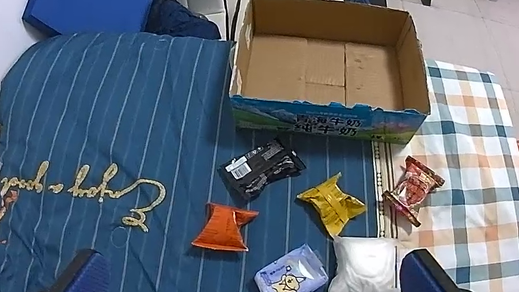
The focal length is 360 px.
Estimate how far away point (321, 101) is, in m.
0.659
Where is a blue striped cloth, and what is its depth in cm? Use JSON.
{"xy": [135, 113], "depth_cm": 65.5}
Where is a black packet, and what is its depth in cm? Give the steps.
Location: (263, 167)
Opposite edges: (227, 187), (292, 151)
Size in pixels = √((292 − 227)² + (187 − 151)²) = 74 px
Real size ≈ 12.5 cm
Depth = focal length × real size / size in pixels = 360 × 12.5 / 74 = 60.8 cm
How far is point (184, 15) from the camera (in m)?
1.110
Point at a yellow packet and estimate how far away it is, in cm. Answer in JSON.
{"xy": [332, 205], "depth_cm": 53.7}
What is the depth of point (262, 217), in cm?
56.5
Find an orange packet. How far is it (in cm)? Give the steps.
Location: (226, 227)
Opposite edges: (220, 252), (229, 206)
Size in pixels = √((229 − 220)² + (252 − 206)²) = 47 px
Real size ≈ 7.1 cm
Depth = focal length × real size / size in pixels = 360 × 7.1 / 47 = 54.4 cm
